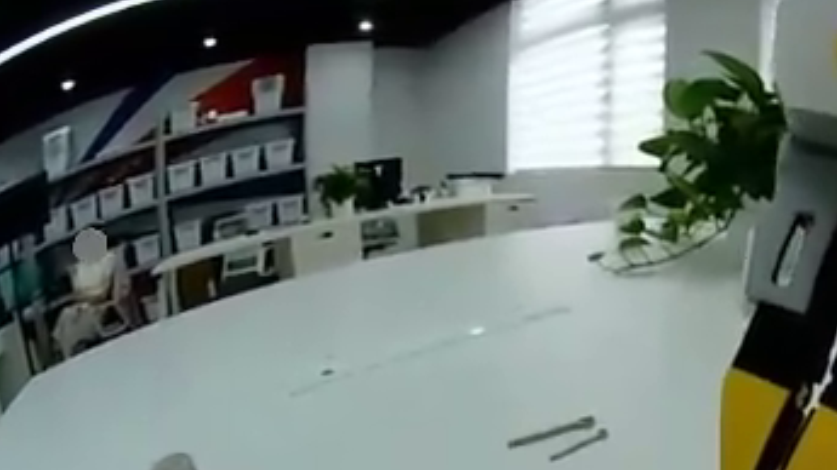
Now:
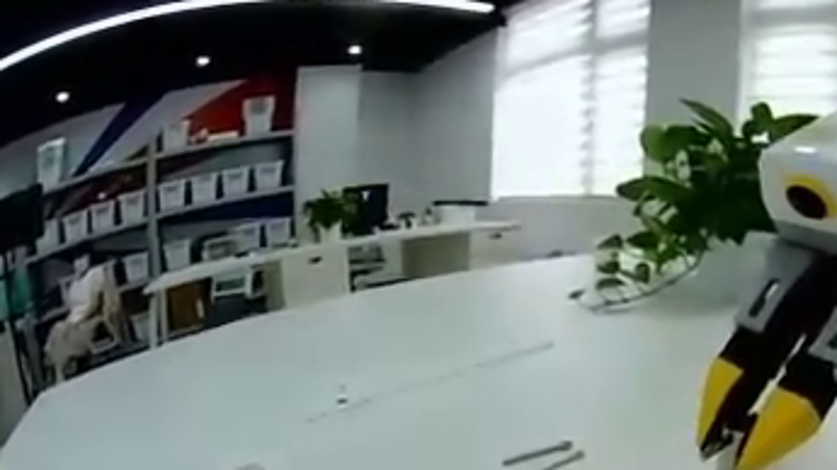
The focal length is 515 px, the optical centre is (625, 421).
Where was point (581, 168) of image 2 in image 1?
[598, 139]
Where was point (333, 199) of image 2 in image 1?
[345, 174]
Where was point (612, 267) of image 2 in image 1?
[636, 227]
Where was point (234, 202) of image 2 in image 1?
[244, 181]
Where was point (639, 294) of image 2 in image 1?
[665, 256]
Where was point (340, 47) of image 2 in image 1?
[351, 23]
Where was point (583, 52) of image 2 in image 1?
[599, 22]
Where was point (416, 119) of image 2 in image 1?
[428, 94]
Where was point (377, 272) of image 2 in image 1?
[391, 246]
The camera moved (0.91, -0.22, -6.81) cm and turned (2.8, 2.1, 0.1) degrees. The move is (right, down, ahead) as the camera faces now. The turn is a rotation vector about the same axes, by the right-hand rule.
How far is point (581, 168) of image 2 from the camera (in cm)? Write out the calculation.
Same point in image 1: (598, 139)
Lens distortion: too large to triangulate
Depth ≈ 326.0 cm
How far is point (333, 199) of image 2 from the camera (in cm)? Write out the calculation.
Same point in image 1: (345, 174)
Lens distortion: too large to triangulate
Depth ≈ 267.0 cm
